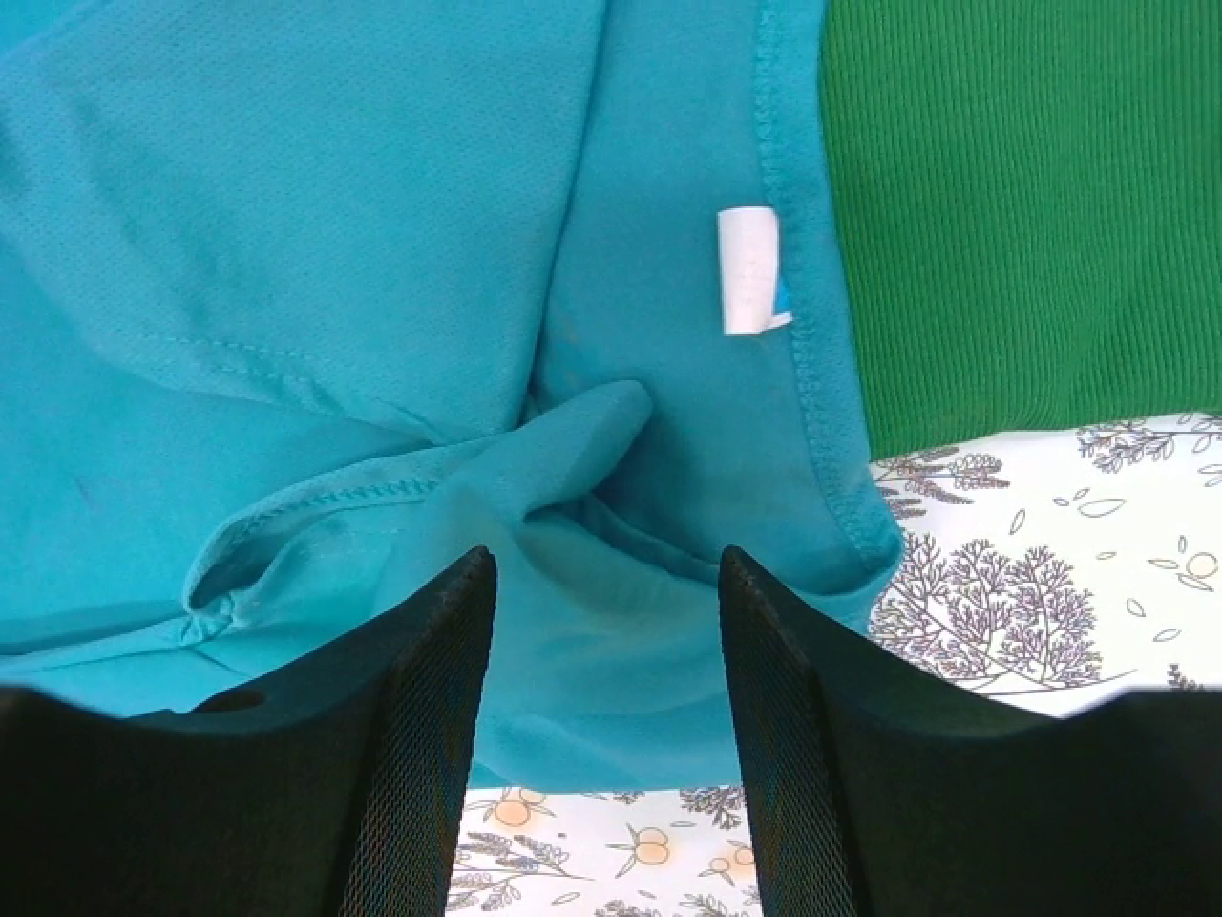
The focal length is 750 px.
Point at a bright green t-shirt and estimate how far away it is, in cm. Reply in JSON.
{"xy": [1012, 213], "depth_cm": 15.7}
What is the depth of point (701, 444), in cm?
18.8
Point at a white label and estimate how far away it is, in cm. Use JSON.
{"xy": [749, 268], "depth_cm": 16.7}
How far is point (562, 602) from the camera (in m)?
0.177
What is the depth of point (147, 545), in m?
0.227
